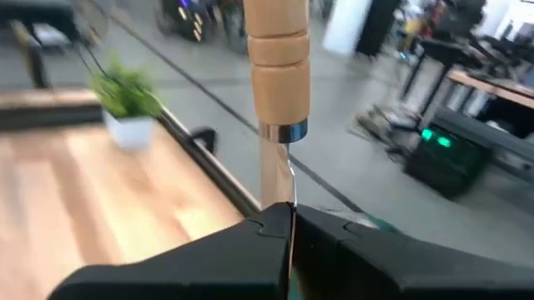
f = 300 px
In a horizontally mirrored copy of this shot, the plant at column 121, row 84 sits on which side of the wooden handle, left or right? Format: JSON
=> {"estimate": "right"}
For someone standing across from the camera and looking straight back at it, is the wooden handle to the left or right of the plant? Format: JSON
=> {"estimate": "left"}
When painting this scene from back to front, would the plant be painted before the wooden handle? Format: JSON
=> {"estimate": "yes"}
